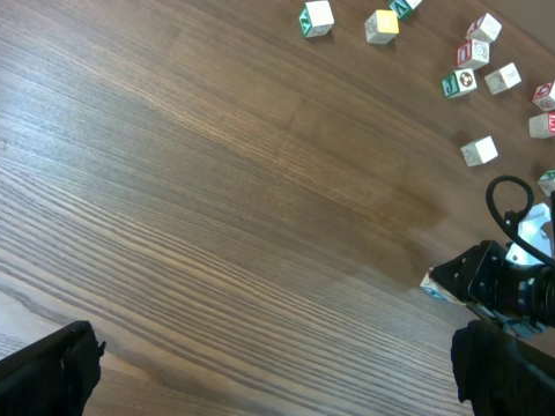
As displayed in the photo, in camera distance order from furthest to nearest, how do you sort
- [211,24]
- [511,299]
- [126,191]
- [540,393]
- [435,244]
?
[435,244] → [211,24] → [126,191] → [511,299] → [540,393]

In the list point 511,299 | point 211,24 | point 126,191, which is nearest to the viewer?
point 511,299

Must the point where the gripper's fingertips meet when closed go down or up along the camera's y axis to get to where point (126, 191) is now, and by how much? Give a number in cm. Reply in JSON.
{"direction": "up", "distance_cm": 5.2}

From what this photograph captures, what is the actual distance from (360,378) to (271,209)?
23.7cm

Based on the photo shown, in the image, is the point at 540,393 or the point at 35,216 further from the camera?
the point at 35,216

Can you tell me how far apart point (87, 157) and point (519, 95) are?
614mm

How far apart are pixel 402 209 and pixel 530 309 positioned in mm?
193

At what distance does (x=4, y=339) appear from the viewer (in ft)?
1.197

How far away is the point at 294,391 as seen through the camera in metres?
0.438

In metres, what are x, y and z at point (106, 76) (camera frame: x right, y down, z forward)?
(-0.186, -0.143, 0.409)

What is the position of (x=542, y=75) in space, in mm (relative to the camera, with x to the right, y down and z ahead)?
(424, -211, 589)

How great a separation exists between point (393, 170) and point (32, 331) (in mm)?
452

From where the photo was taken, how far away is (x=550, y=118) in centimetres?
54.9

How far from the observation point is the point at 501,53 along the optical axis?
0.569m

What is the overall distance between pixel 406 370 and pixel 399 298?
9.2 cm

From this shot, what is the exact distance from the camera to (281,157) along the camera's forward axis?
1.500 feet

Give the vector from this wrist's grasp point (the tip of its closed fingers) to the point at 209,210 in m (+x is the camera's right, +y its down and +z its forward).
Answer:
(-0.077, -0.031, 0.333)

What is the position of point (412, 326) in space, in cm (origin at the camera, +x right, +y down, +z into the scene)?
(17.6, 15.5, 48.6)

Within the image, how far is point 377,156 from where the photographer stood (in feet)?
1.619

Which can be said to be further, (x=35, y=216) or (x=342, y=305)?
(x=342, y=305)

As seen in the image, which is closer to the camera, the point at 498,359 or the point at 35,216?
the point at 498,359

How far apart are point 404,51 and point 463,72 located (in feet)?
0.277

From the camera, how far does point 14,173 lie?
378 mm

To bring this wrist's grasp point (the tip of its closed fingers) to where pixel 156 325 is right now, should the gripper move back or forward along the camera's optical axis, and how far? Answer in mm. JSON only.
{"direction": "forward", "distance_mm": 308}

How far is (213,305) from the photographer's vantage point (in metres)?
0.421

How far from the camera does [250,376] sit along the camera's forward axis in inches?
16.75

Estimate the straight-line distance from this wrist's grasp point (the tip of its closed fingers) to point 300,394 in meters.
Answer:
0.392
